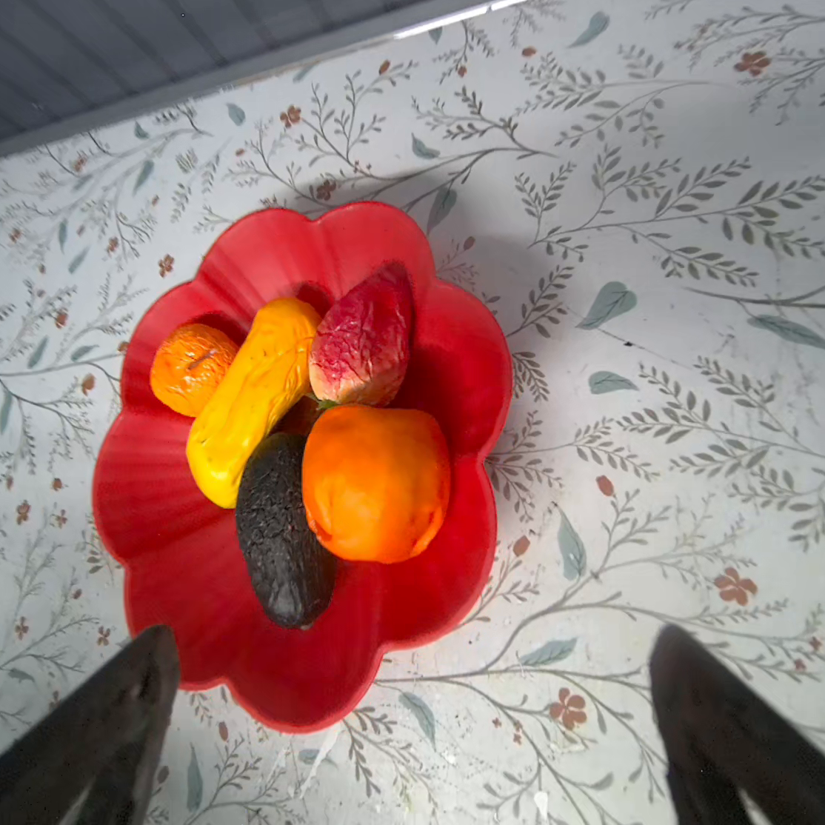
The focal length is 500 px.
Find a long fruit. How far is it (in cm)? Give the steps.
Location: (253, 404)
Edges: (221, 380), (282, 416)
Apparent size = √((282 − 221)² + (416 − 380)²) = 71 px
Physical size ≈ 4.0 cm
Distance from the camera = focal length × physical size / apparent size = 500 × 4.0 / 71 = 28.2 cm
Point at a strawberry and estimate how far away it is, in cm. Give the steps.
Location: (364, 341)
Edges: (320, 323), (412, 339)
Apparent size = √((412 − 320)² + (339 − 323)²) = 93 px
Physical size ≈ 4.9 cm
Distance from the camera = focal length × physical size / apparent size = 500 × 4.9 / 93 = 26.3 cm
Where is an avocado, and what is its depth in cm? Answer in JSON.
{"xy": [279, 530], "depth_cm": 24.6}
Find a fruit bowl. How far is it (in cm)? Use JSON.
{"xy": [461, 367], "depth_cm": 25.4}
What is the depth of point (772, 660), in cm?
20.8
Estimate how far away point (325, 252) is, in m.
0.292
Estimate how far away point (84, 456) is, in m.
0.371
